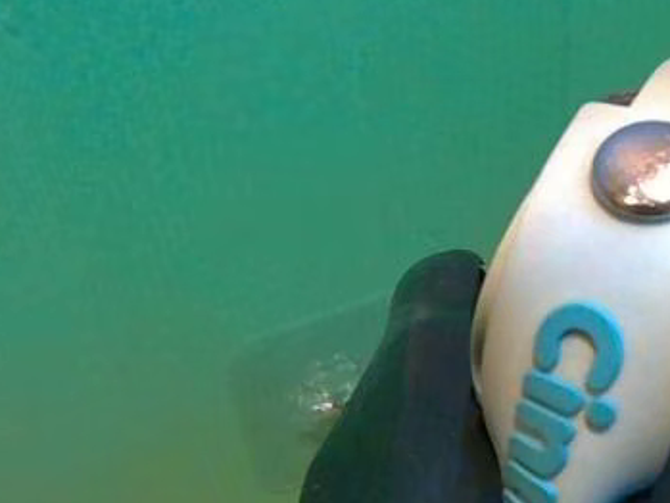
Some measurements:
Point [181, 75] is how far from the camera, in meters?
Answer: 0.173
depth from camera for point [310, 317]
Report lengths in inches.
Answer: 8.6
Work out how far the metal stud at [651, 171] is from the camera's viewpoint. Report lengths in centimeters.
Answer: 5.9
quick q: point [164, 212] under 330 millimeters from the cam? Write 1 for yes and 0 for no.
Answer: 1
